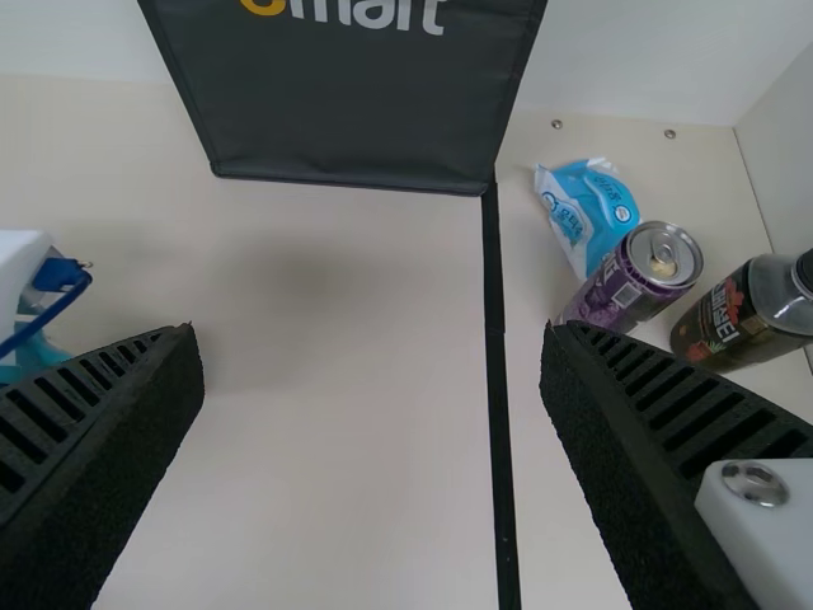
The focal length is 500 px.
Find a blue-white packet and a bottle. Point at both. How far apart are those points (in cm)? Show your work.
Blue-white packet: at (593, 210), depth ≈ 47.0 cm
Bottle: at (755, 317), depth ≈ 37.1 cm
Gap across the image ≈ 13.0 cm
Depth gap = 47.0 − 37.1 = 9.9 cm
Straight-line distance = √(gap across the image² + depth gap²) = √(13.0² + 9.9²) = 16.3 cm
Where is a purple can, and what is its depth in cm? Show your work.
Location: (653, 267)
Edge pixels: (603, 259), (657, 313)
Size in pixels = √((657 − 603)² + (313 − 259)²) = 76 px
Actual size ≈ 5.4 cm
Depth = focal length × actual size ÷ size in pixels = 500 × 5.4 ÷ 76 = 35.5 cm
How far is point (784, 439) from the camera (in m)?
0.071
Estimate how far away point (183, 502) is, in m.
0.388
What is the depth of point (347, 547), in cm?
38.3
